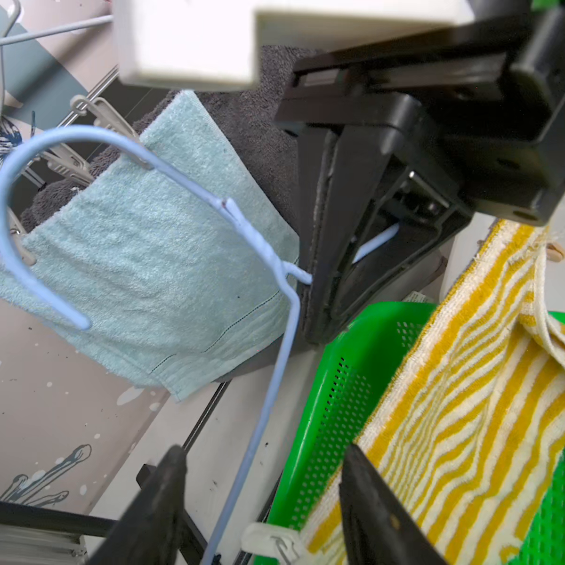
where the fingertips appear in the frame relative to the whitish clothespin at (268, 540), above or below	above
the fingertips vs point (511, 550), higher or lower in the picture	higher
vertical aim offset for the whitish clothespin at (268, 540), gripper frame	down: 106 mm
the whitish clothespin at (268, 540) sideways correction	right: 4 mm
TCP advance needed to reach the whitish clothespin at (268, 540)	29 mm
